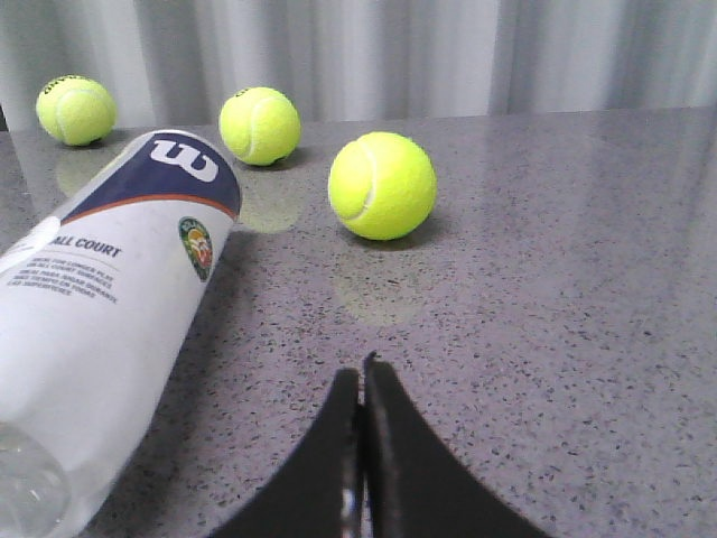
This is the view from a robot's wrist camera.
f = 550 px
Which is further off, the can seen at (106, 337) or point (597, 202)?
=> Point (597, 202)
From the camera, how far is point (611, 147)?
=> Approx. 505mm
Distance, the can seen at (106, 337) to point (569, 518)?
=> Approx. 155mm
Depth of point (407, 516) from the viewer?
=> Approx. 65mm
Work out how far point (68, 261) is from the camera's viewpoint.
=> Approx. 186mm
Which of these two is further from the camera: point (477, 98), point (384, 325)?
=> Point (477, 98)
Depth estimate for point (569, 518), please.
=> Approx. 174mm
